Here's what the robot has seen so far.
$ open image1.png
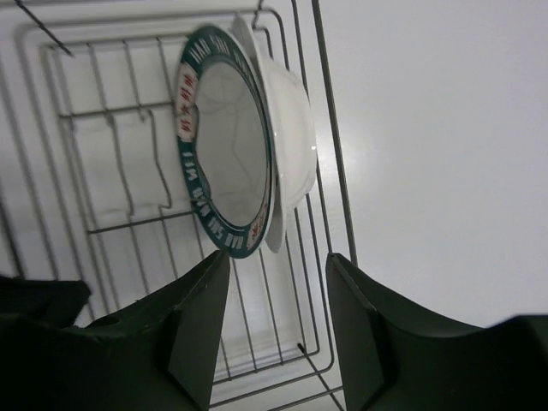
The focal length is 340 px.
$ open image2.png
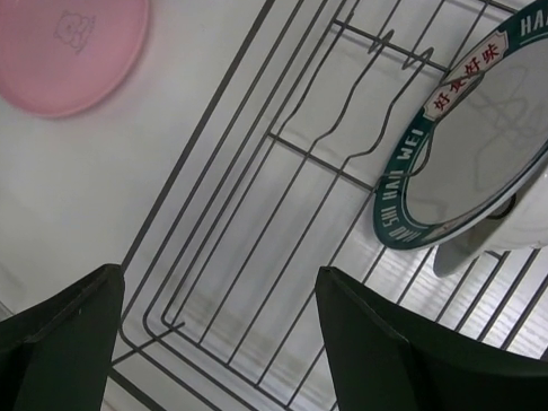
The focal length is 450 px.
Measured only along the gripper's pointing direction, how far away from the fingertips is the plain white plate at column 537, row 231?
Approximately 5.6 cm.
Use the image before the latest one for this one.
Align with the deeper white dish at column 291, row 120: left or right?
Right.
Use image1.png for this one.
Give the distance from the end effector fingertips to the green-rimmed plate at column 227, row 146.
Approximately 15.6 cm.
